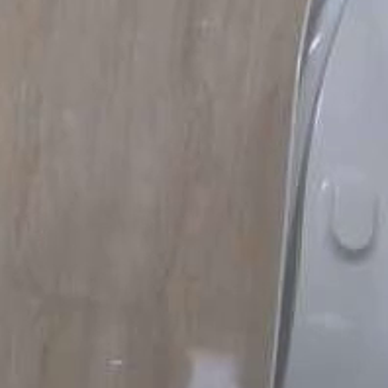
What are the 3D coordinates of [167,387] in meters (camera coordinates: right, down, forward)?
(-0.035, 0.180, 0.783)

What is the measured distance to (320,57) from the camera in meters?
0.485

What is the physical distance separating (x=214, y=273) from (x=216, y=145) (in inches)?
4.60

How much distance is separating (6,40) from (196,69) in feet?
0.745

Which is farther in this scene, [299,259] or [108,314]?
[108,314]

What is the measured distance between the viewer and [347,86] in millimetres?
473

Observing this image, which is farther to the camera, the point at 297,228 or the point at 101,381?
the point at 101,381

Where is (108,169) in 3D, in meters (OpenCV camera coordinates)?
(-0.106, -0.022, 0.773)

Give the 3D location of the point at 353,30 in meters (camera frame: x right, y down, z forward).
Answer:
(0.111, -0.086, 0.485)

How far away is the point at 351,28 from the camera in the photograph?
1.591ft

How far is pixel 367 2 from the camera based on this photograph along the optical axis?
1.619 feet

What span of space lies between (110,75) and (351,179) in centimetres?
38.8

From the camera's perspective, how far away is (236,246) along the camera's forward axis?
800 mm

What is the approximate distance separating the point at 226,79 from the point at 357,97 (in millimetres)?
331

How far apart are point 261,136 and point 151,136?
133 millimetres

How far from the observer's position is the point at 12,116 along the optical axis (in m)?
0.754

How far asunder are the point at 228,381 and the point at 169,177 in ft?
0.776

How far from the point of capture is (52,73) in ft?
2.490

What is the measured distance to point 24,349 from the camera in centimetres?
75.4

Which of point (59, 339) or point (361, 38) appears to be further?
point (59, 339)

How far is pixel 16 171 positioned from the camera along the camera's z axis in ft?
2.481
